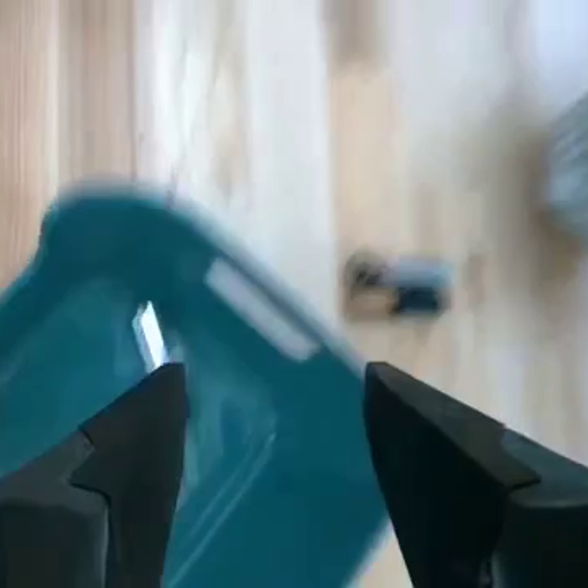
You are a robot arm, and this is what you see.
Operator: How far forward must the end effector still travel before its fingertips come level with the teal tray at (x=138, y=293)?
[A] 3.3 cm
[B] 11.4 cm
[C] 6.2 cm
Robot: [B]
Operator: I need to center on the teal tray. Shift left or right?
[A] right
[B] left
Robot: [B]
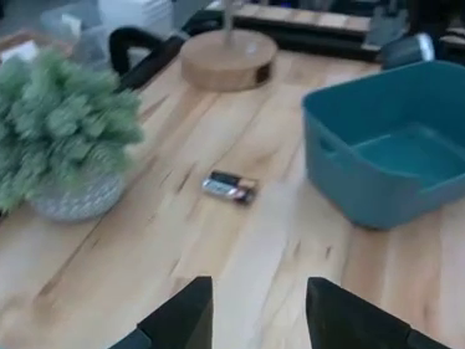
Operator: How far forward must the end effector still travel before its fingertips come level with the black-and-copper battery?
[A] 29.4 cm
[B] 103.8 cm
[C] 55.3 cm
Robot: [A]
Operator: I need to center on the larger teal tray at (x=418, y=129). Shift left or right?
[A] left
[B] right
Robot: [B]
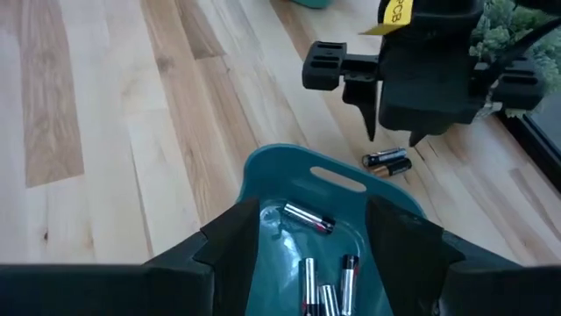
Operator: How far forward must the end effector still travel before its fingertips come level with the silvery battery at (x=328, y=299)?
[A] 8.3 cm
[B] 35.3 cm
[C] 13.4 cm
[D] 21.8 cm
Robot: [A]
Operator: I need to center on the black-and-copper battery at (x=382, y=157). Shift left or right?
[A] left
[B] right
Robot: [B]
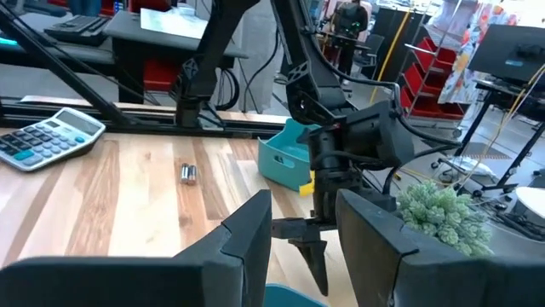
Operator: How far forward must the end effector still travel before its fingertips come level with the teal tray at (x=283, y=157)?
[A] 76.7 cm
[B] 39.7 cm
Robot: [B]
Operator: I need to center on the black-and-copper battery at (x=192, y=178). Shift left or right?
[A] left
[B] right
Robot: [A]
